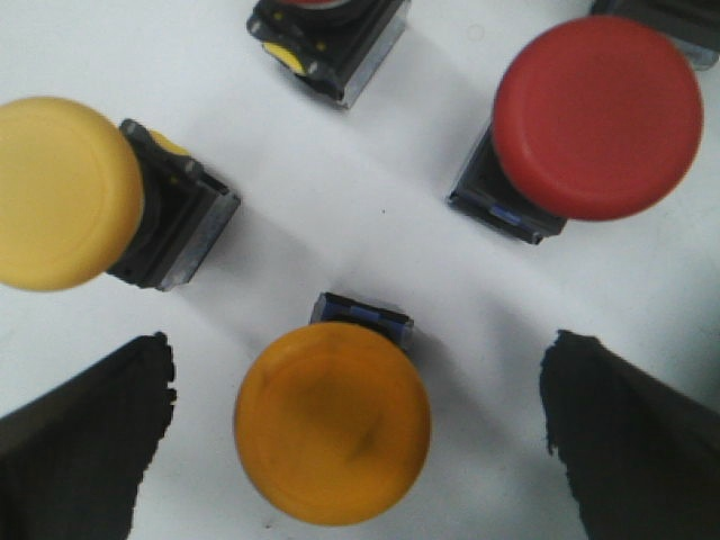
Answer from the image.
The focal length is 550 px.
- Is it the case that the surface at column 133, row 370 is closer to the camera than the surface at column 321, row 318? Return a boolean.
= True
- How big is the depth gap between the surface at column 518, row 366 and the surface at column 613, row 357 (centimetres)? Digits only.
= 7.5
- From the camera's point of view, is the surface at column 127, row 498 or the surface at column 435, row 273 farther away?
= surface at column 435, row 273
- How far apart are the surface at column 435, row 273 and the surface at column 397, row 89 in real space, point to point (centimetres)? Digits only.
= 6.1
- What distance separates the surface at column 397, row 89 from the camera (centimetres)? Digits only.
= 18.0
